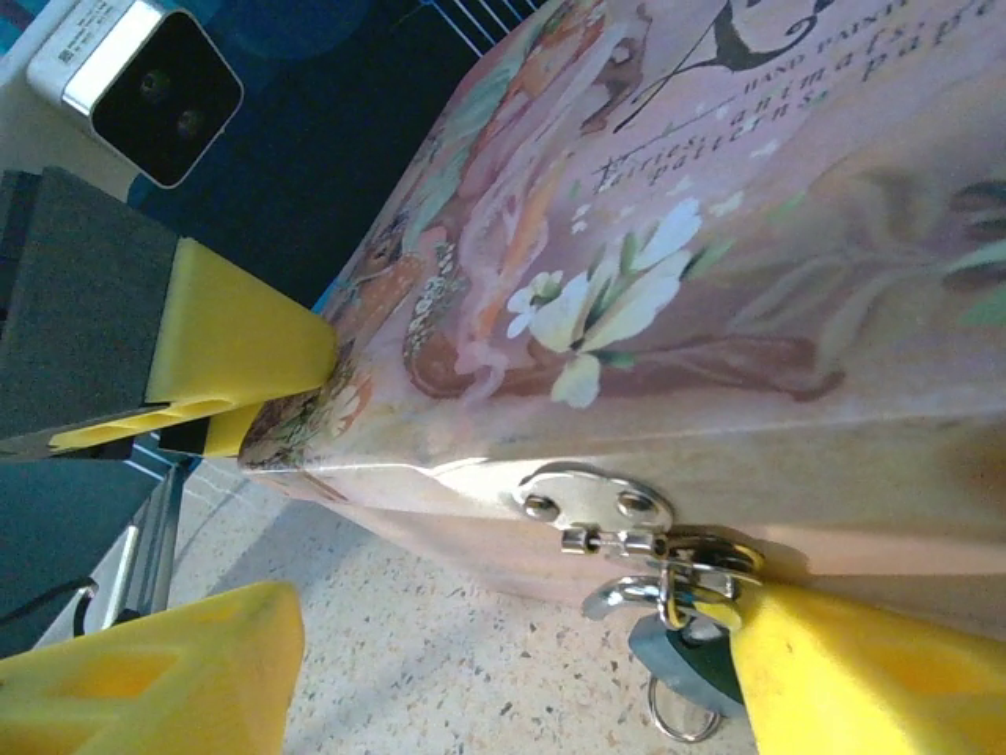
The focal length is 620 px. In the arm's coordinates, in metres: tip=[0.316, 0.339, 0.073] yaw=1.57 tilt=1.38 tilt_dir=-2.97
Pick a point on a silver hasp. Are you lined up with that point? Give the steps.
Silver hasp: pixel (605, 502)
Where the gripper would land if lowered vertically: (718, 729)
Error right in the picture: about 0.026 m (as if seen from straight overhead; perspective puts the point's pixel left of the landing spot)
Error up in the picture: about 0.000 m
Picture right, in the arm's axes = (cos(yaw), sin(yaw)) = (cos(1.57), sin(1.57)) = (0.001, 1.000)
Picture up, in the arm's axes = (-sin(yaw), cos(yaw)) = (-1.000, 0.001)
Move = error right * picture right + error up * picture up = 0.026 * (0.001, 1.000) + 0.000 * (-1.000, 0.001) = (0.000, 0.026) m
Target = tip + move = (0.316, 0.339) + (0.000, 0.026) = (0.316, 0.365) m
Distance to move = sqrt(0.000^2 + 0.026^2) = 0.026 m
Lined up (within 0.02 m)? 0.026 >= 0.02, so no
